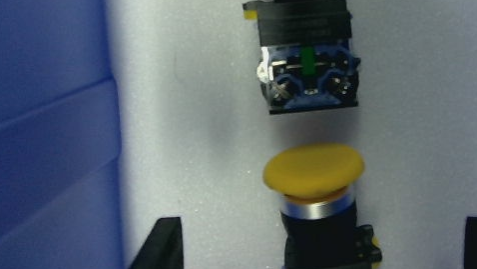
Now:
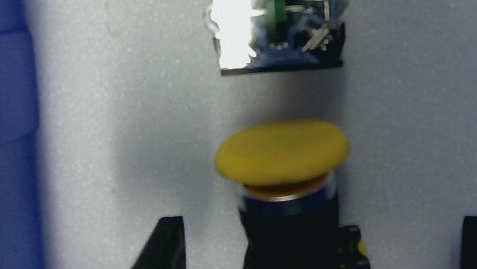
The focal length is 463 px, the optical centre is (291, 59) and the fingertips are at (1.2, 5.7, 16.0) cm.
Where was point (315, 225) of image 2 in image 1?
[339, 224]
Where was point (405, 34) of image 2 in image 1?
[404, 75]
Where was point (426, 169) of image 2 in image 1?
[424, 179]
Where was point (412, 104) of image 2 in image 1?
[411, 129]
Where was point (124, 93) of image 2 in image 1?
[188, 125]
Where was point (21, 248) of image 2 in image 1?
[108, 247]
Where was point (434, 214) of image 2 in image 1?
[431, 215]
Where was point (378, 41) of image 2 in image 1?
[383, 81]
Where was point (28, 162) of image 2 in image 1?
[112, 182]
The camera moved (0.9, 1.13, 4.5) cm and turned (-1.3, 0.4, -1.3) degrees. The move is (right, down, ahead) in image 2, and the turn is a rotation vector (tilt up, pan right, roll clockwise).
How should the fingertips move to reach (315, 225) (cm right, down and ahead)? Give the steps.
Same point in image 1: (339, 224)
Lens distortion: small
With the camera's turn undone = (339, 224) rotated by (1.3, -0.4, 1.3) degrees = (332, 213)
Shift in x = 332 - 315 = 17 px
Pixels from centre = 332 - 291 = 41 px
Depth = (focal length * move right - pixels from centre * move ahead) / shift = (463 * 0.9 - 41 * 4.5) / 17 = (416.7 - 184.5) / 17 = 232.2 / 17 = 13.7 cm
Right of the camera = (x - centre x) * depth / focal length = (315 - 291) * 13.7 / 463 = 0.7 cm
Down from the camera = (y - centre y) * depth / focal length = (225 - 59) * 13.7 / 463 = 4.9 cm
Offset = (right, down, depth) - fingertips = (0.7, 4.9, 13.7) - (1.2, 5.7, 16.0) = (-0.5, -0.8, -2.3) cm
Is that point where the fingertips would close? maybe
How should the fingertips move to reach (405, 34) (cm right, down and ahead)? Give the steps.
Same point in image 1: (404, 75)
Lens distortion: small
With the camera's turn undone = (404, 75) rotated by (1.3, -0.4, 1.3) degrees = (400, 67)
Shift in y = 67 - 34 = 33 px
Pixels from centre = 67 - 59 = 8 px
Depth = (focal length * move down - pixels from centre * move ahead) / shift = (463 * 1.13 - 8 * 4.5) / 33 = (523.19 - 36) / 33 = 487.19 / 33 = 14.8 cm
Right of the camera = (x - centre x) * depth / focal length = (405 - 291) * 14.8 / 463 = 3.6 cm
Down from the camera = (y - centre y) * depth / focal length = (34 - 59) * 14.8 / 463 = -0.8 cm
Offset = (right, down, depth) - fingertips = (3.6, -0.8, 14.8) - (1.2, 5.7, 16.0) = (2.4, -6.5, -1.2) cm
Is that point where the fingertips would close? no
